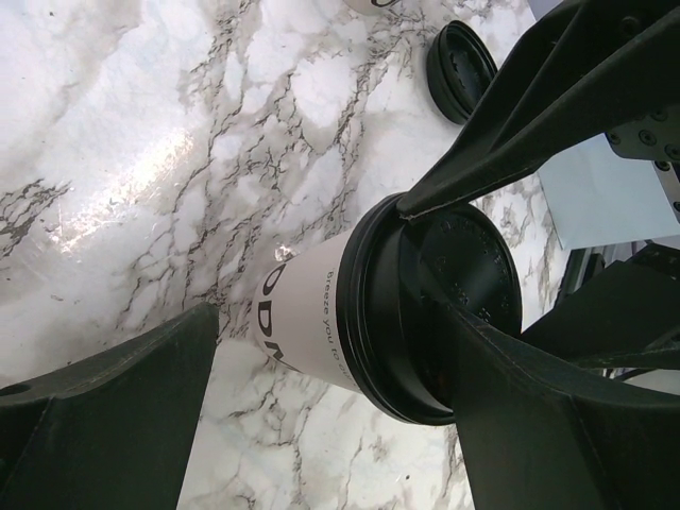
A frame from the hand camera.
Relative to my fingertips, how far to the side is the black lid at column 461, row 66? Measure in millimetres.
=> right 116 millimetres
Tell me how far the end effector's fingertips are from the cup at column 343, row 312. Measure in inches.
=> about 0.5 inches
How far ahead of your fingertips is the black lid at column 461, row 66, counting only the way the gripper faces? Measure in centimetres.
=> about 29.8 centimetres
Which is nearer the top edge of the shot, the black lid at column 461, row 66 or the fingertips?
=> the black lid at column 461, row 66
